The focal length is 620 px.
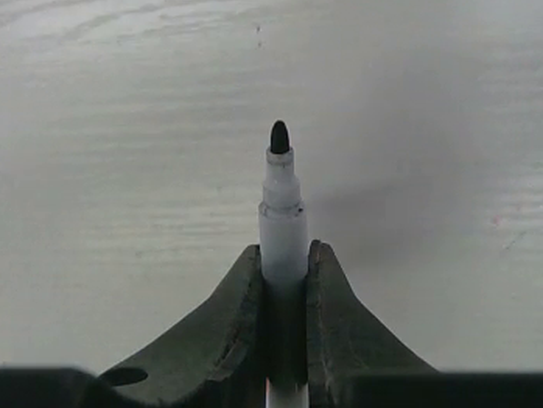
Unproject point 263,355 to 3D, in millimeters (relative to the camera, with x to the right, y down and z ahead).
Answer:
(-1, 29, 118)

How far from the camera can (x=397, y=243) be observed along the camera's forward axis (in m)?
0.166

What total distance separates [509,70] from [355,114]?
0.039 metres

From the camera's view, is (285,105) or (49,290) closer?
(285,105)

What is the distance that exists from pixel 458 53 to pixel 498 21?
0.039ft

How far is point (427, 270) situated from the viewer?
6.58 inches

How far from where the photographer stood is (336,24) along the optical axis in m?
0.148

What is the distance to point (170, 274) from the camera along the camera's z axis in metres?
0.185

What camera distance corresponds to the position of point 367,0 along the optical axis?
144 mm

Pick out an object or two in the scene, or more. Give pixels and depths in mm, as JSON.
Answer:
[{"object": "thin white-barrelled pen", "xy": [280, 212], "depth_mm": 115}]

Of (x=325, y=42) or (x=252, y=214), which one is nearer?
(x=325, y=42)

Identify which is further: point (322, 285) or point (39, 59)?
point (39, 59)

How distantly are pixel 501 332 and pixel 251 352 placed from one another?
103 mm

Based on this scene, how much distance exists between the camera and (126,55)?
0.532ft

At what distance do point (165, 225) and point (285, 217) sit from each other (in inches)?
2.79

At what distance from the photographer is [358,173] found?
0.161 m

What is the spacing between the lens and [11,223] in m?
0.189

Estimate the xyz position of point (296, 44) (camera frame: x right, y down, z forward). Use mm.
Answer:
(6, -40, 151)
